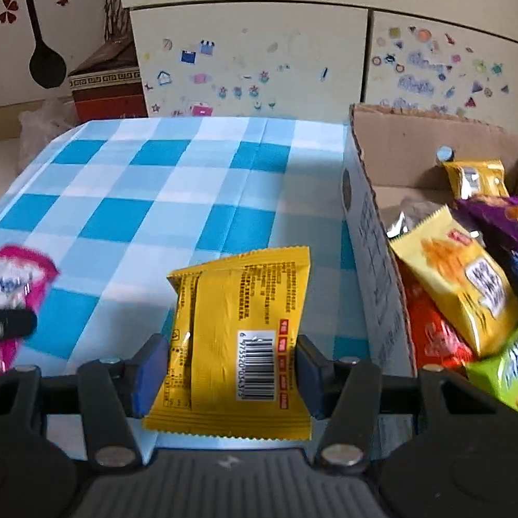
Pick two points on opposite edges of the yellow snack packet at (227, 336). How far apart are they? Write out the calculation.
Real size ≈ 6.5 cm
Opposite edges: (227, 257), (227, 436)
Apparent size = 436 - 257 = 179 px
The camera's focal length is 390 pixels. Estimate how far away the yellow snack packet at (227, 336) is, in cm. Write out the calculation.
Distance from the camera = focal length × real size / apparent size = 390 × 6.5 / 179 = 14.2 cm
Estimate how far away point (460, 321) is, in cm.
17.2
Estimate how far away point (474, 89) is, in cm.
35.3
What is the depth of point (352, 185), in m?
0.278
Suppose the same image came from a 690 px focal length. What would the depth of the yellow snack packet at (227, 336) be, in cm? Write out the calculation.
Distance from the camera = focal length × real size / apparent size = 690 × 6.5 / 179 = 25.1 cm
